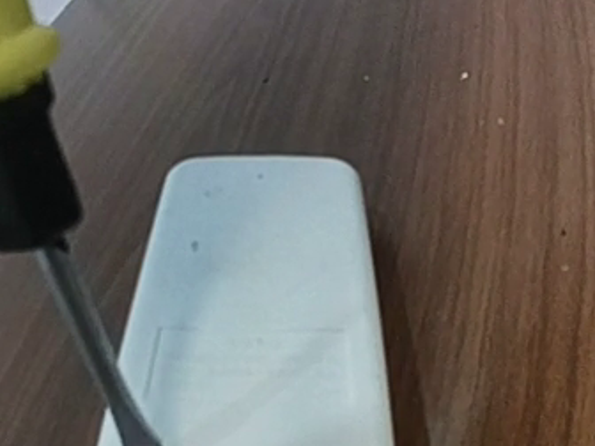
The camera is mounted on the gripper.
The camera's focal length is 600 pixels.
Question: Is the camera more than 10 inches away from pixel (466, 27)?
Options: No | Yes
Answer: No

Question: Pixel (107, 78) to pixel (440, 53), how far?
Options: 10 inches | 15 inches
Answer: 10 inches

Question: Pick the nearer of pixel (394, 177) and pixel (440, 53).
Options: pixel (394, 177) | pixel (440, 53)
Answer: pixel (394, 177)

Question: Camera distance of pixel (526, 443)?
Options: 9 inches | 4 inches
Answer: 4 inches

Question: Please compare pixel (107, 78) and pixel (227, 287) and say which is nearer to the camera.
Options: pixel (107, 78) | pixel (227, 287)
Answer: pixel (227, 287)

